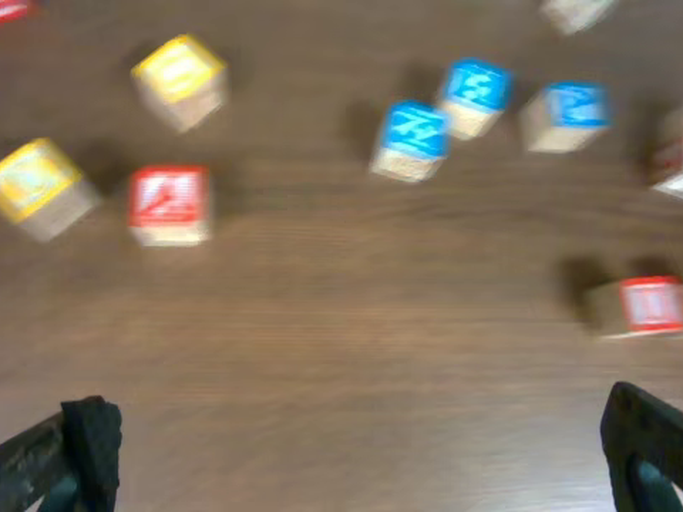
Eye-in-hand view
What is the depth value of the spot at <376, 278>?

The spot at <376, 278> is at a depth of 264 millimeters.

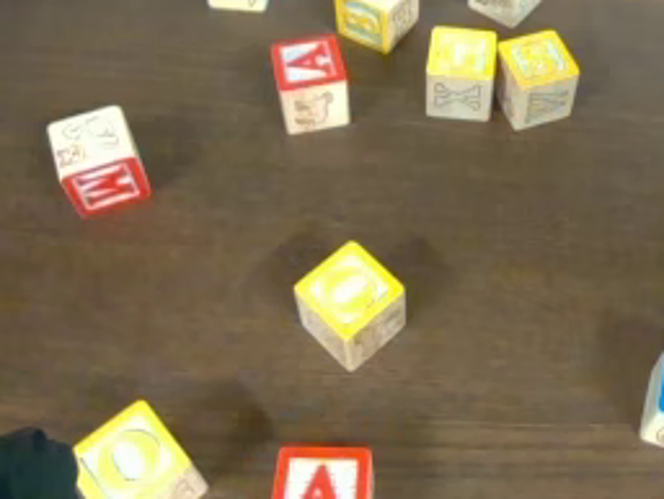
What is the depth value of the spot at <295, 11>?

The spot at <295, 11> is at a depth of 448 millimeters.

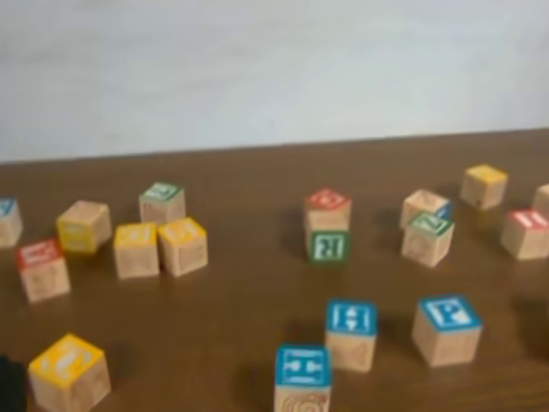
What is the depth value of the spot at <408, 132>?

The spot at <408, 132> is at a depth of 682 millimeters.

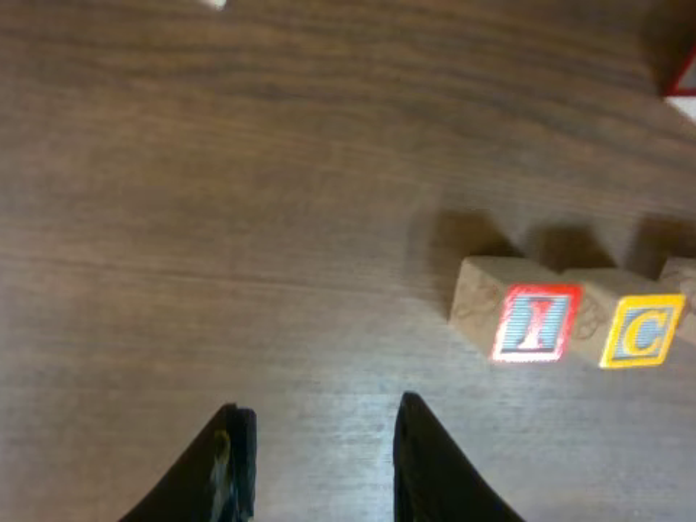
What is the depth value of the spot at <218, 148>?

The spot at <218, 148> is at a depth of 150 millimeters.

